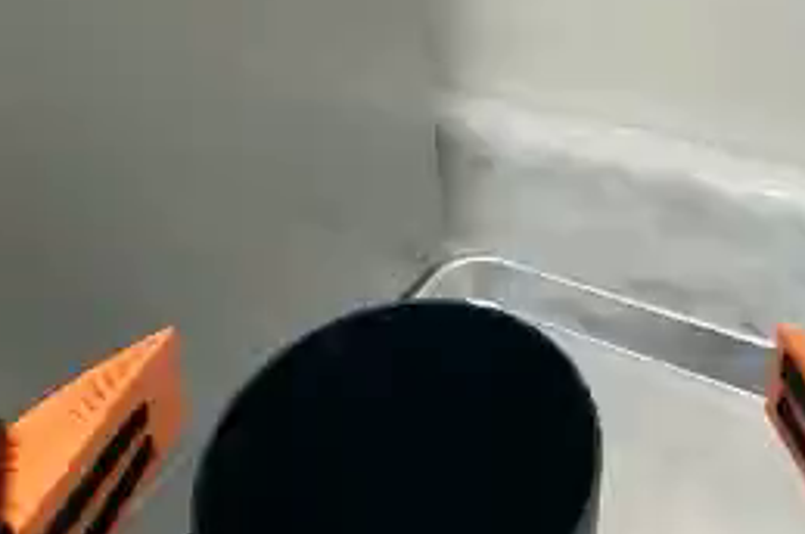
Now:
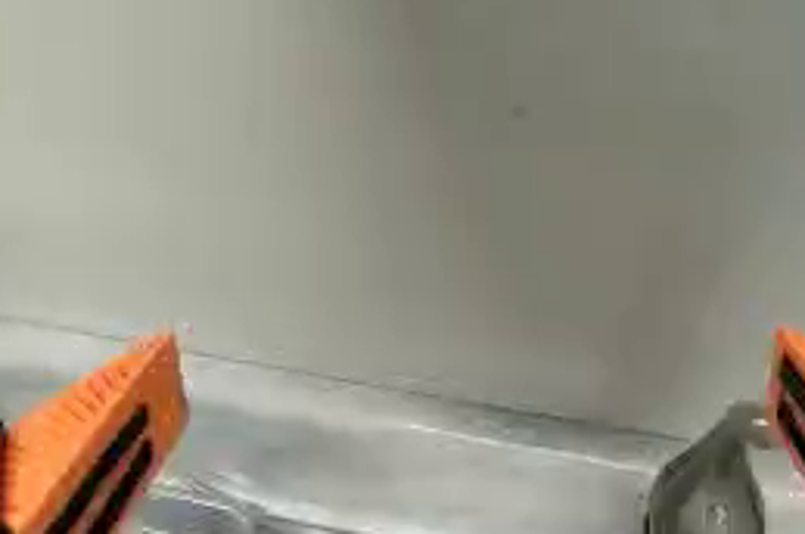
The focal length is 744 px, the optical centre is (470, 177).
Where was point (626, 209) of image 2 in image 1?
out of view
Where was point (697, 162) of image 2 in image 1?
out of view
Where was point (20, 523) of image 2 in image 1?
on the gripper
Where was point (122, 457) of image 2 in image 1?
on the gripper
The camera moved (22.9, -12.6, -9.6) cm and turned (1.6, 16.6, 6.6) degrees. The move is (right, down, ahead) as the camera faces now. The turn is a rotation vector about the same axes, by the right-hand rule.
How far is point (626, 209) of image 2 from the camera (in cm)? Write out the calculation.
Match in image 1: out of view, so can't triangulate
Depth ≈ 36.3 cm
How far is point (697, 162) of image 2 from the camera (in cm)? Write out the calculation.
Match in image 1: out of view, so can't triangulate
Depth ≈ 34.1 cm
